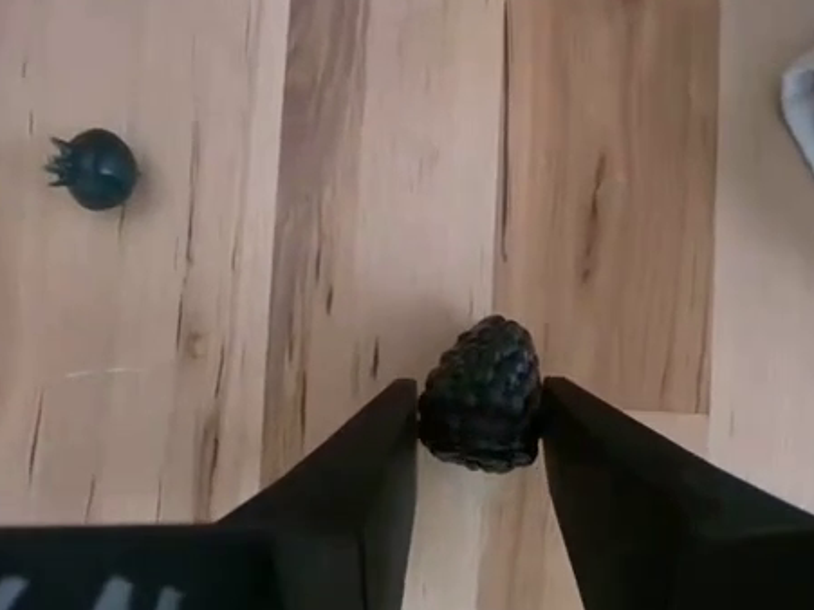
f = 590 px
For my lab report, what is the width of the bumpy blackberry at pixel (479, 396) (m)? 0.020
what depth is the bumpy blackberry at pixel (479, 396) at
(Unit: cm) 9.9
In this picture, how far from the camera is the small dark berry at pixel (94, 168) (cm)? 11.1
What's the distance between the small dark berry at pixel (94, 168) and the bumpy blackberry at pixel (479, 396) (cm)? 8.4
